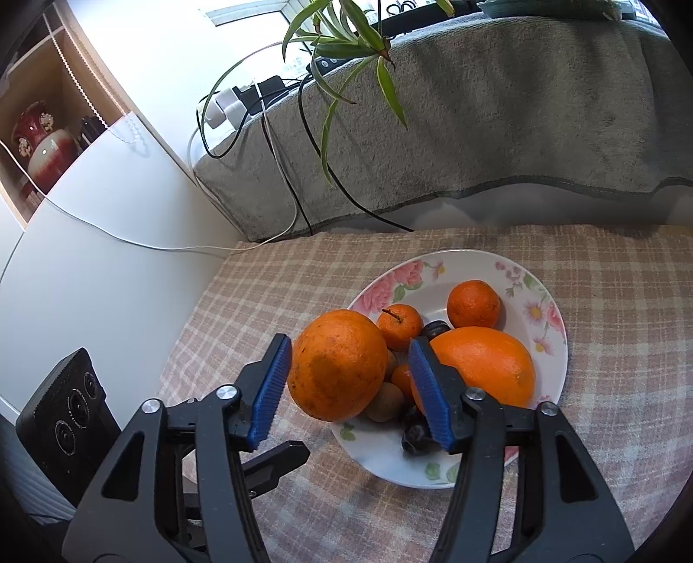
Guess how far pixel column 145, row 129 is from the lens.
34.9 cm.
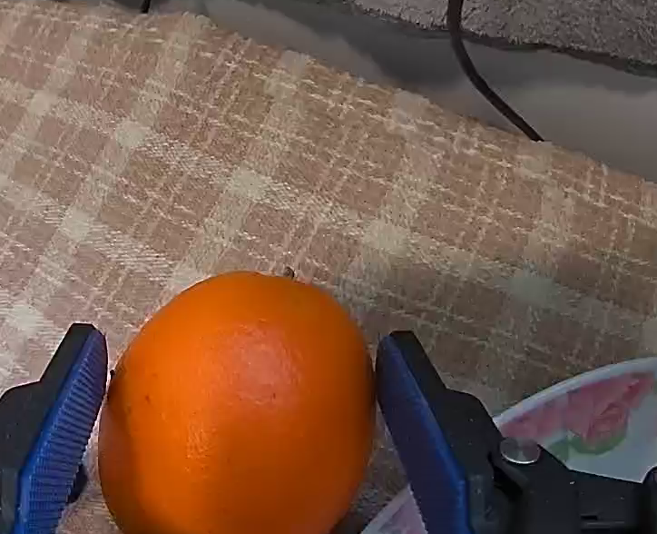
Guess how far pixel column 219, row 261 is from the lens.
17.6 cm.
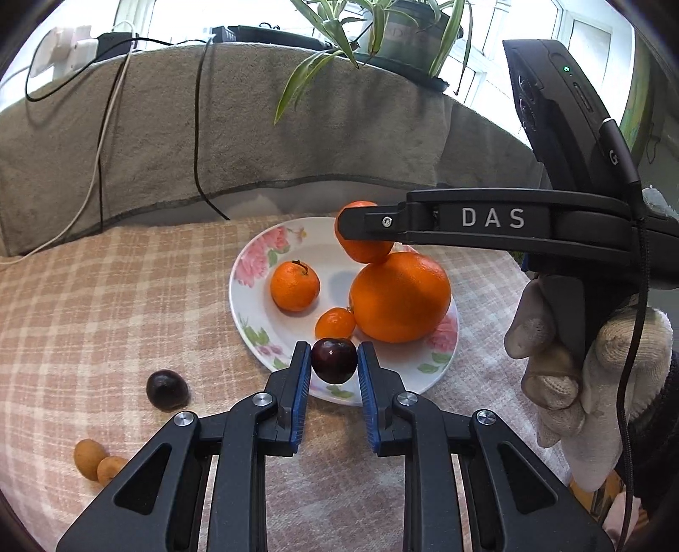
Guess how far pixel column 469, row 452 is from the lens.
5.7 cm.
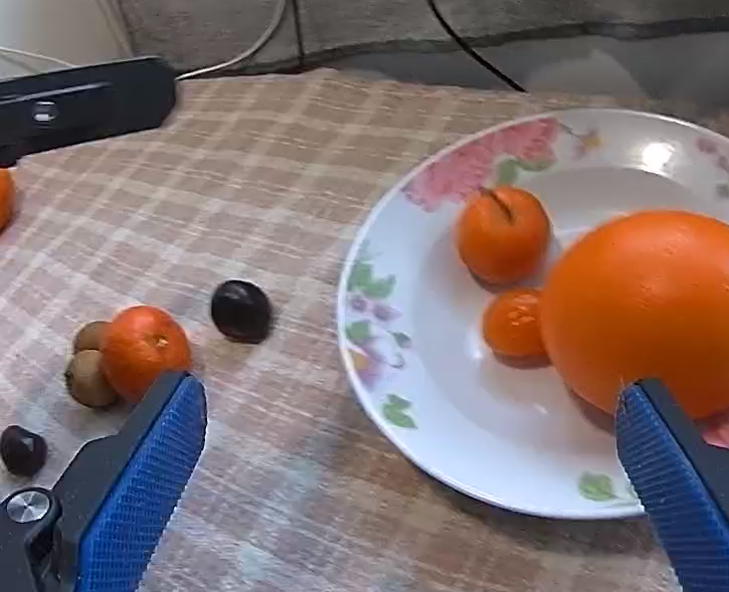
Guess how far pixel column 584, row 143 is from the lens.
25.2 cm.
